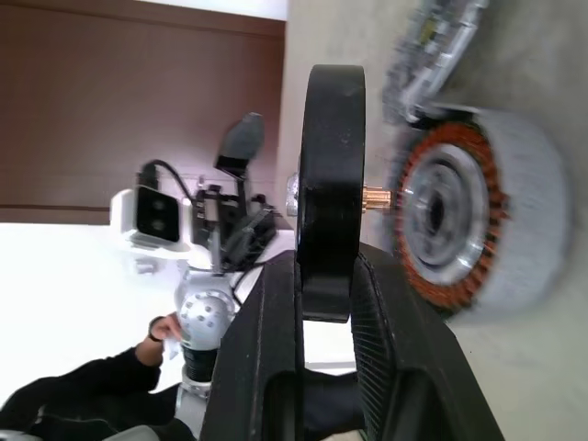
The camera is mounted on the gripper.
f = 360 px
how wide would u say the black spoked rotor is
(Unit: mm)
Probably around 15 mm.
Which object lies further away from the lens, the black spoked rotor or the lid?
the lid
Distance of the lid near (444, 27) relative to the black spoked rotor near (333, 132)? (Unit: mm)
Straight line: 124 mm.
